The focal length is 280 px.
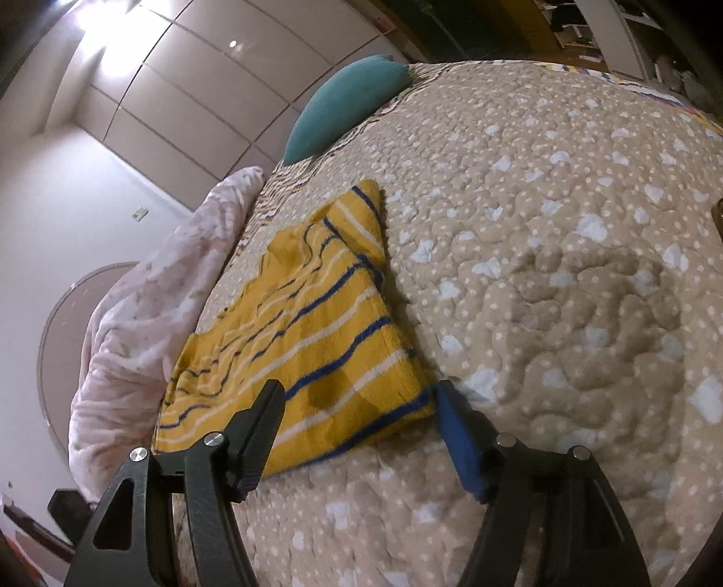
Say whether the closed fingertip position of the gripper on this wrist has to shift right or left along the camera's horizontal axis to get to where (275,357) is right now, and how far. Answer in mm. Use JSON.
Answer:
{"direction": "left", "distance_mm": 53}

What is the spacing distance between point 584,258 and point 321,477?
17.7 cm

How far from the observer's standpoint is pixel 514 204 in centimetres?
13.6

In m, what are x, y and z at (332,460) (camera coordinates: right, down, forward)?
(-0.014, 0.084, 0.140)

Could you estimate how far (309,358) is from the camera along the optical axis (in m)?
0.151

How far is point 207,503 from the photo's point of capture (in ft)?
0.154

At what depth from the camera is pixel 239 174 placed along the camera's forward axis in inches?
44.84

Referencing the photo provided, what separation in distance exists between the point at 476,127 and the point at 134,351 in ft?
2.668

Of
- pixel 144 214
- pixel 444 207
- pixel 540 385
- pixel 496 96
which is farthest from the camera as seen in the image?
pixel 144 214

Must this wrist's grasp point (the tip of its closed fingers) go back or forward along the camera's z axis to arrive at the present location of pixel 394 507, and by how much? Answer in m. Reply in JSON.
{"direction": "back", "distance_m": 0.027}

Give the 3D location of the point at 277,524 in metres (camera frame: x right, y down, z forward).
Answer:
(-0.052, 0.139, 0.135)

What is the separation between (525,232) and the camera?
123 millimetres

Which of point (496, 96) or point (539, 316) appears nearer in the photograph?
point (539, 316)

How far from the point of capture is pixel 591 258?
0.294 feet

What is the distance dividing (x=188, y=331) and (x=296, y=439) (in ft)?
2.096

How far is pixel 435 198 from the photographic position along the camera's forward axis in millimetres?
192

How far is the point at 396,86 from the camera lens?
50.3 centimetres

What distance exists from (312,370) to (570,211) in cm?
16.5

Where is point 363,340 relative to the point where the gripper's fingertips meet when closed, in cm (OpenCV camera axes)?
(0.3, -2.2, 0.8)

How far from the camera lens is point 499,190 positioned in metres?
0.150

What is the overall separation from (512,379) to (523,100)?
0.859 ft

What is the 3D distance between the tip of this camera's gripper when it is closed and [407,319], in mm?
50

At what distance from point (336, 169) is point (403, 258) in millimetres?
333

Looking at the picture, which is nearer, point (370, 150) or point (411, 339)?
point (411, 339)

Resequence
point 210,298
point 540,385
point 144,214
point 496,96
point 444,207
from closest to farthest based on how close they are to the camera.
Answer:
point 540,385 < point 444,207 < point 496,96 < point 210,298 < point 144,214

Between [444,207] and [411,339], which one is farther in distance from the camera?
[444,207]

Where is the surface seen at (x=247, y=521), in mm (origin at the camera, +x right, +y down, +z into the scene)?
(-82, 159, 153)
